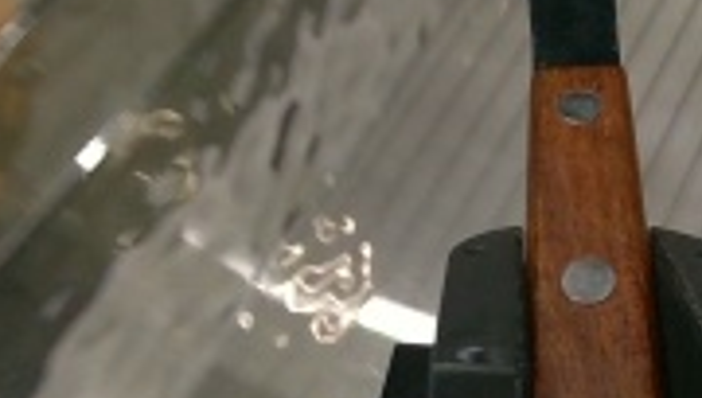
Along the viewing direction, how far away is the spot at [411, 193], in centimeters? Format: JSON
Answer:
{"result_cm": 23.7}
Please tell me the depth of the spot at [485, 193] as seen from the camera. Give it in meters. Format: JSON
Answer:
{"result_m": 0.232}
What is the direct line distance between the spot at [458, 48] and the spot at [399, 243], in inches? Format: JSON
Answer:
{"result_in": 2.7}
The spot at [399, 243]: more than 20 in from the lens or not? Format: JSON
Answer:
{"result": false}
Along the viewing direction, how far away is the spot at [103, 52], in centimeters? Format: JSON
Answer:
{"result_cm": 20.9}
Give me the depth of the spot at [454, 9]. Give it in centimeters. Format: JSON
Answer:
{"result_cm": 26.8}
